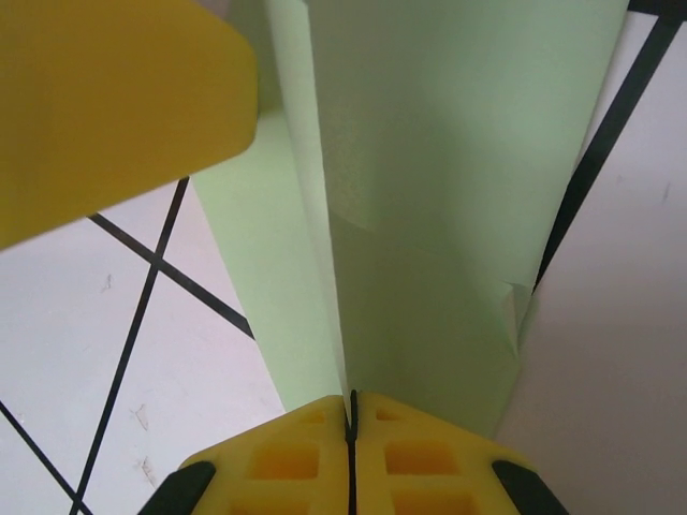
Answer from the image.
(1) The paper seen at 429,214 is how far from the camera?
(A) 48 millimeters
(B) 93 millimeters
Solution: (B)
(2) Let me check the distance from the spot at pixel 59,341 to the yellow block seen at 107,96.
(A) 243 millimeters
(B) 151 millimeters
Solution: (B)
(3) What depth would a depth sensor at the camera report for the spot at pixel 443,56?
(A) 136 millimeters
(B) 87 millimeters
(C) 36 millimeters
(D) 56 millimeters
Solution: (B)
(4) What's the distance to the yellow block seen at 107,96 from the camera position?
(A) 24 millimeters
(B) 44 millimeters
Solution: (B)
